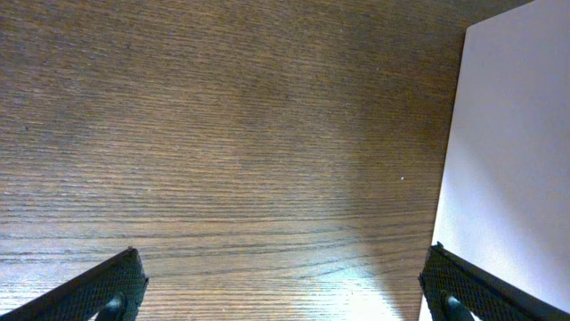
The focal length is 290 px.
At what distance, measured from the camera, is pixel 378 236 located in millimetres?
167

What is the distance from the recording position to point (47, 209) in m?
0.133

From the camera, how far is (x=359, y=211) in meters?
0.163

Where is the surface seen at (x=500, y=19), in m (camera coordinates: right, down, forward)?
(0.102, -0.068, 0.137)

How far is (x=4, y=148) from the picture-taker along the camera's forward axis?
0.127 meters

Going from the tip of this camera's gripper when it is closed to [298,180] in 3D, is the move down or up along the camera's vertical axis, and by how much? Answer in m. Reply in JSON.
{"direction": "up", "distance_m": 0.023}

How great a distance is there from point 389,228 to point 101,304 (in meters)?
0.143

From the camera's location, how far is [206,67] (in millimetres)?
139

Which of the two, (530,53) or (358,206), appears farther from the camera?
(358,206)

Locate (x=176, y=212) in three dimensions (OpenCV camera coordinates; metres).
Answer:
(-0.055, 0.026, 0.144)

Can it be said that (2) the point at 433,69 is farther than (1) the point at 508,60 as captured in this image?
Yes

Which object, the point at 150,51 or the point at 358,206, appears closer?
the point at 150,51

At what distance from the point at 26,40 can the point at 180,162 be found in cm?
8.2

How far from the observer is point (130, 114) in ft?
0.443

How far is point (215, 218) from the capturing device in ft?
0.487

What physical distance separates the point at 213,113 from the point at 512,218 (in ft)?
0.472

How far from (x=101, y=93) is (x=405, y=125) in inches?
6.09

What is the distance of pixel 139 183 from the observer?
0.140m

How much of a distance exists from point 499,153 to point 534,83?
0.032 m

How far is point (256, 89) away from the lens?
5.68 inches

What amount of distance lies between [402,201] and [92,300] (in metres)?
0.150

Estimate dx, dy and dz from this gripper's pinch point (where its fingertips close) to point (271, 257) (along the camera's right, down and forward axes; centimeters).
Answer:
(-0.7, 1.8, 6.1)

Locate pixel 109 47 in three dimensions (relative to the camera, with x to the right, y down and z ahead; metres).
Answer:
(-0.080, -0.052, 0.130)

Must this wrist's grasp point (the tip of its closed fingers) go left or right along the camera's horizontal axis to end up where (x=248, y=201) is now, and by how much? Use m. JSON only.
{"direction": "left", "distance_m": 0.019}

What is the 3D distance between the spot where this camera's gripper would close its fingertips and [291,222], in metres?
0.061
